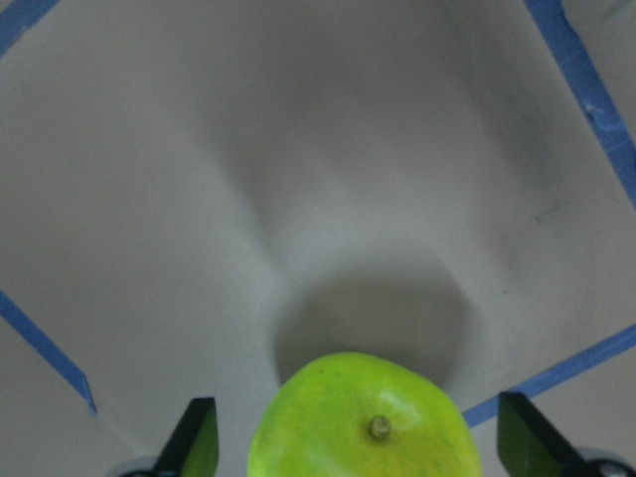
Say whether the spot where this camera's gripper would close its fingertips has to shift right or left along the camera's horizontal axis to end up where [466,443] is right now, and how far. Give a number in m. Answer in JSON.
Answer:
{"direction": "right", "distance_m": 0.042}

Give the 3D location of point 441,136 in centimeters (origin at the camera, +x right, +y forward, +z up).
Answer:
(4.4, 16.7, 3.7)

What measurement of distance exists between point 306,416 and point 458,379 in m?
0.073

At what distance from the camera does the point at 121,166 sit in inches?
6.96

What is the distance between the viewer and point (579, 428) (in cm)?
20.7

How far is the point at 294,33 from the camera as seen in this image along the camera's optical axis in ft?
0.518

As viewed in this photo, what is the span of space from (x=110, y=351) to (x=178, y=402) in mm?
39

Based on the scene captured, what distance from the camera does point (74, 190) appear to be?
18.1cm

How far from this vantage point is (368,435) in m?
0.162

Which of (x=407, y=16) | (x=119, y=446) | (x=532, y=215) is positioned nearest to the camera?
(x=407, y=16)

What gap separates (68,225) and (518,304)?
185 mm

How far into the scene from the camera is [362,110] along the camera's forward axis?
0.165 m

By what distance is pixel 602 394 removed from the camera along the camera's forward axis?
20.0 centimetres

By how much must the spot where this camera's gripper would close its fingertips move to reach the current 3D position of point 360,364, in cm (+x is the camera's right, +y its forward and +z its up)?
(0.4, 2.1, 0.8)

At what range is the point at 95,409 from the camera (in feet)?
0.714

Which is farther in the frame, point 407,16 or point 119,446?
point 119,446

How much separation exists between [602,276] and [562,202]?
3.7 centimetres

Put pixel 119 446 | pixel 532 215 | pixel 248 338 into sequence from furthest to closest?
pixel 119 446
pixel 248 338
pixel 532 215

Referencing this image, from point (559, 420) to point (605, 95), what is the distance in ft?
0.457

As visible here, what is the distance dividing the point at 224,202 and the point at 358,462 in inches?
4.17

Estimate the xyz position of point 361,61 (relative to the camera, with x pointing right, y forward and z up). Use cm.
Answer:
(1.4, 16.0, 6.1)

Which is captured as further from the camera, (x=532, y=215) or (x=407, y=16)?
(x=532, y=215)

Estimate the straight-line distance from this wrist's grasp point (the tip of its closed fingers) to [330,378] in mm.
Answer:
19

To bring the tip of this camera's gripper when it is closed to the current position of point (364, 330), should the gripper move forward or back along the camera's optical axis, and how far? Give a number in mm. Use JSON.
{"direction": "forward", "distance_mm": 35}

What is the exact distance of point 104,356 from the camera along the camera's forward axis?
20.7cm

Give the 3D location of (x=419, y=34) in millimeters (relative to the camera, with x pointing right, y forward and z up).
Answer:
(34, 156, 69)

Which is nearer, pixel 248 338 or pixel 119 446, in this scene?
pixel 248 338
